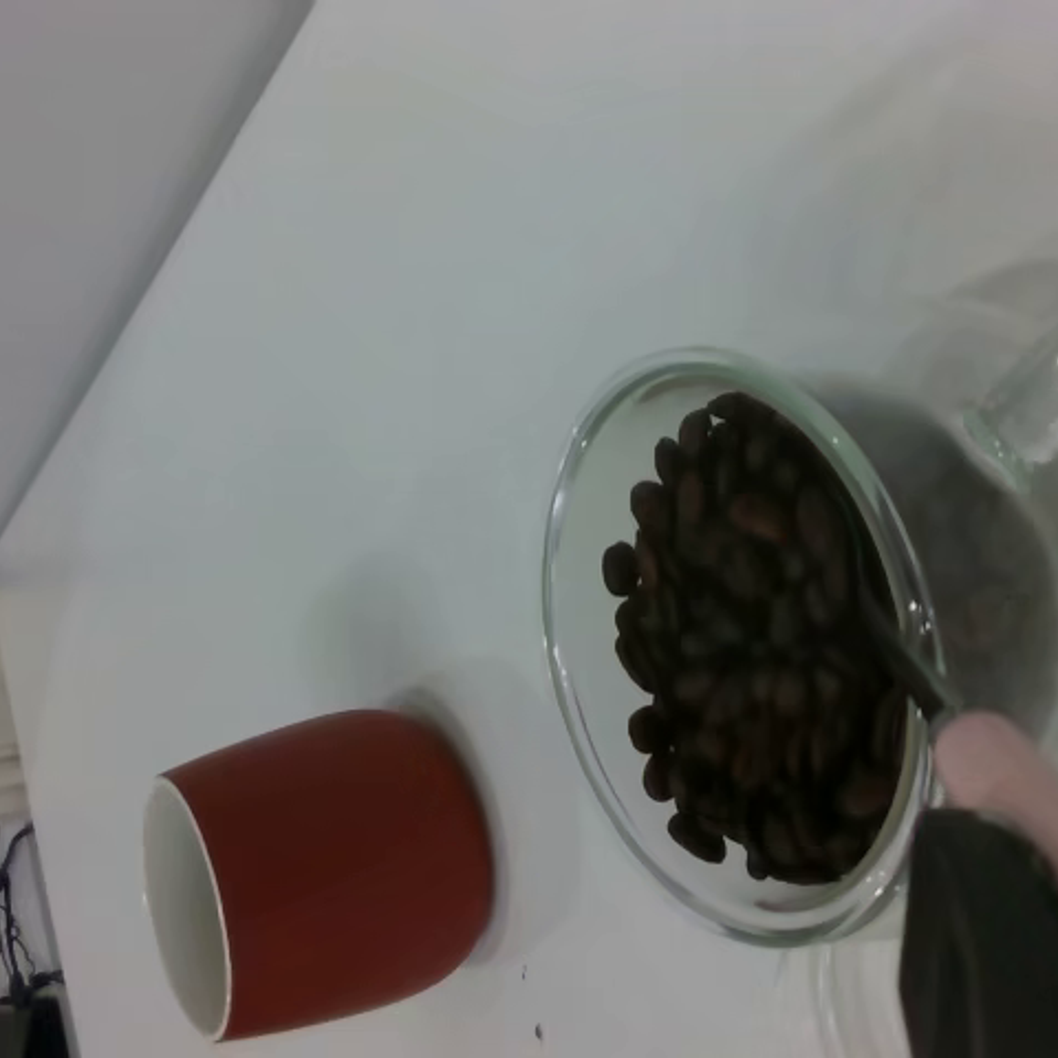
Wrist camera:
Input: After a horizontal flip of this frame, like a selfie preview, where would the red cup appear: right or left?
Output: Right.
Input: Bucketing x into two bins where bin 0 is the right half, which does the red cup fall in, column 1 or column 0?
Output: Column 1.
